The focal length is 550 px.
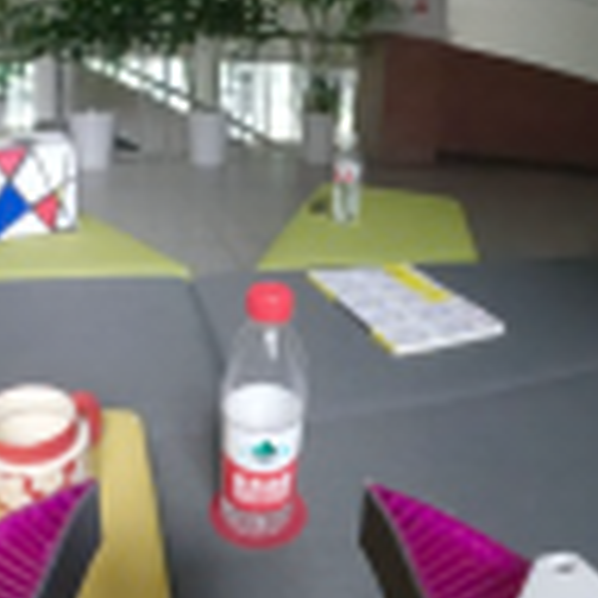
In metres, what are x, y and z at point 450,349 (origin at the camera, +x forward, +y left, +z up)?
(0.846, -0.240, -0.079)

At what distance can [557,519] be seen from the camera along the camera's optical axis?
0.499 meters

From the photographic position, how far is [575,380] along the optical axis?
776mm

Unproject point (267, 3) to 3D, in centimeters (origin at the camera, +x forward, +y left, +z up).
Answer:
(380.2, 19.0, 226.9)

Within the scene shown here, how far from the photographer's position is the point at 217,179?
3.778 metres

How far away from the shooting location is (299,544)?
462mm

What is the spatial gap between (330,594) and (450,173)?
487.9cm

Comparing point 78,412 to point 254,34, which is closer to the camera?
point 78,412

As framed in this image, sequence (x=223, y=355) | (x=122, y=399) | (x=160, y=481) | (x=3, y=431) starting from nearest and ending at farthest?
(x=3, y=431), (x=160, y=481), (x=122, y=399), (x=223, y=355)

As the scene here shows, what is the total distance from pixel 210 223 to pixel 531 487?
2406 millimetres

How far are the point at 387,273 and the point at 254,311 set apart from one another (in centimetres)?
73.8

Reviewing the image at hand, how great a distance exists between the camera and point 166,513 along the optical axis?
0.479 meters

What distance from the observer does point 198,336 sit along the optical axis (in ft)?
2.667

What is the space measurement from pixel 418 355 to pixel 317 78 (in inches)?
171.95

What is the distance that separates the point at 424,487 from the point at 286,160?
171.47 inches

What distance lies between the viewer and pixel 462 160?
540.0 centimetres

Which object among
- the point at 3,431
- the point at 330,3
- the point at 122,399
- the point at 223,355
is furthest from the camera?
the point at 330,3

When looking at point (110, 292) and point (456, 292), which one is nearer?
point (110, 292)

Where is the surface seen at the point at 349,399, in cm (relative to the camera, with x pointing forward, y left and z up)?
(69.6, -6.6, -12.8)

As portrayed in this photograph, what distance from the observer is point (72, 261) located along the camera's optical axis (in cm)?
102.6

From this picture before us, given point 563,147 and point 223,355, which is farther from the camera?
point 563,147

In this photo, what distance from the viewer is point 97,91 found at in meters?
5.095

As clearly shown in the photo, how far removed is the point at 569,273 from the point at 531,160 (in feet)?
16.525
